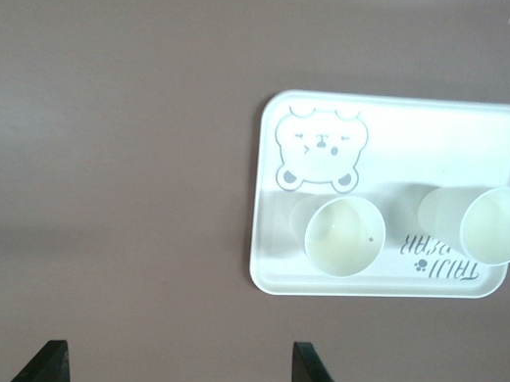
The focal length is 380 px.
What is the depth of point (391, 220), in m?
0.43
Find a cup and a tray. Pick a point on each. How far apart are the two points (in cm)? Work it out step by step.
Cup: at (339, 233), depth ≈ 42.7 cm
Tray: at (391, 150), depth ≈ 41.5 cm
Offset in the image plane ≈ 10.6 cm
Depth offset = 42.7 - 41.5 = 1.2 cm
Distance = √(offset in the image plane² + depth offset²) = √(10.6² + 1.2²) = 10.7 cm
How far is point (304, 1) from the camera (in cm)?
38.1
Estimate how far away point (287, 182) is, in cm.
41.3
